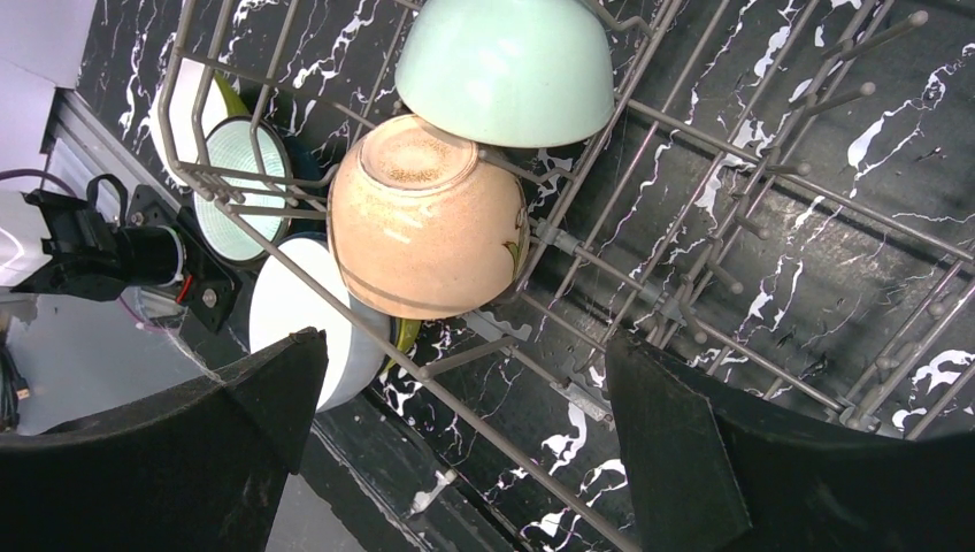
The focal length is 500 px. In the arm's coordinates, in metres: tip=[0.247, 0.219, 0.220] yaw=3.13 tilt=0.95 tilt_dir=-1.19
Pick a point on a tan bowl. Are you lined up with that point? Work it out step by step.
Tan bowl: at (428, 217)
Where the gripper would land if it went straight down: (620, 299)
Offset right in the image ≈ -0.056 m
Offset up in the image ≈ 0.045 m
Image right, in the arm's axes = (cos(yaw), sin(yaw)) = (cos(3.13), sin(3.13)) = (-1.000, 0.012)
Image up, in the arm's axes = (-sin(yaw), cos(yaw)) = (-0.012, -1.000)
Move = offset right × image right + offset up × image up = -0.056 × (-1.000, 0.012) + 0.045 × (-0.012, -1.000) = (0.055, -0.046) m
Goal = tip + move = (0.247, 0.219) + (0.055, -0.046) = (0.302, 0.173) m
Distance to move = √(0.055² + (-0.046)²) = 0.072 m
Lined up (within 0.02 m)? 0.072 ≥ 0.02, so no
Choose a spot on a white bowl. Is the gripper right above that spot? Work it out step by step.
White bowl: at (289, 309)
Where the gripper would land if it went straight down: (620, 299)
Offset right in the image ≈ -0.203 m
Offset up in the image ≈ -0.005 m
Image right, in the arm's axes = (cos(yaw), sin(yaw)) = (cos(3.13), sin(3.13)) = (-1.000, 0.012)
Image up, in the arm's axes = (-sin(yaw), cos(yaw)) = (-0.012, -1.000)
Move = offset right × image right + offset up × image up = -0.203 × (-1.000, 0.012) + (-0.005) × (-0.012, -1.000) = (0.203, 0.003) m
Goal = tip + move = (0.247, 0.219) + (0.203, 0.003) = (0.450, 0.222) m
Distance to move = √(0.203² + 0.003²) = 0.203 m
Lined up (within 0.02 m)? 0.203 ≥ 0.02, so no
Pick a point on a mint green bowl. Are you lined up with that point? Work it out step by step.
Mint green bowl: at (506, 66)
Where the gripper would land if it went straight down: (620, 299)
Offset right in the image ≈ -0.020 m
Offset up in the image ≈ 0.113 m
Image right, in the arm's axes = (cos(yaw), sin(yaw)) = (cos(3.13), sin(3.13)) = (-1.000, 0.012)
Image up, in the arm's axes = (-sin(yaw), cos(yaw)) = (-0.012, -1.000)
Move = offset right × image right + offset up × image up = -0.020 × (-1.000, 0.012) + 0.113 × (-0.012, -1.000) = (0.019, -0.113) m
Goal = tip + move = (0.247, 0.219) + (0.019, -0.113) = (0.266, 0.106) m
Distance to move = √(0.019² + (-0.113)²) = 0.115 m
Lined up (within 0.02 m)? 0.115 ≥ 0.02, so no
